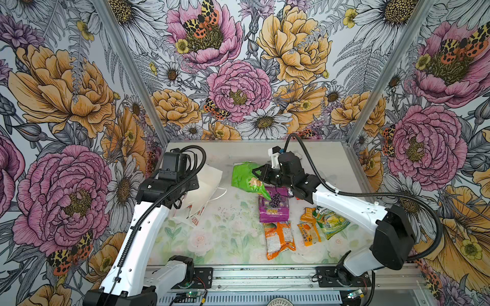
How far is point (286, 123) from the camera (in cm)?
117.0
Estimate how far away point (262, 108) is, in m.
1.089
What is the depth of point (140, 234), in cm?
41.4
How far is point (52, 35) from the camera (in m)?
0.546
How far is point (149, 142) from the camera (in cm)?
107.2
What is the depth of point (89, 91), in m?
0.671
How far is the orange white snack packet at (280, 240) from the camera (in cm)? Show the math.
True size ≈ 12.8 cm
Edges: (265, 241), (294, 239)
Apparent size = √((294 - 265)² + (241 - 239)²) = 29 px
Focal length ≈ 190 px
Distance from the camera = focal length × true size / apparent size = 190 × 12.8 / 29 = 83.9 cm
